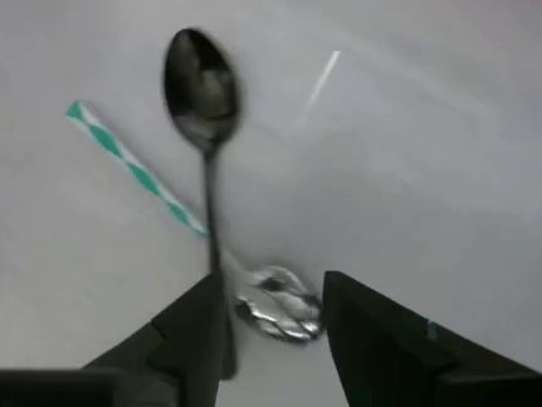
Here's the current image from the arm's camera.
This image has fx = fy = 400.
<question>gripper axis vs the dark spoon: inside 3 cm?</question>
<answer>No</answer>
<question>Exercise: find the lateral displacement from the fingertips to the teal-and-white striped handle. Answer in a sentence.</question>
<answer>To be in line with the teal-and-white striped handle, the fingertips should slide 6.4 cm left.</answer>
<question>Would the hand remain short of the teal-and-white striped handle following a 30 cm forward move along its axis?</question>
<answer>No</answer>
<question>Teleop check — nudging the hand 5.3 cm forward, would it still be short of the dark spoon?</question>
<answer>Yes</answer>
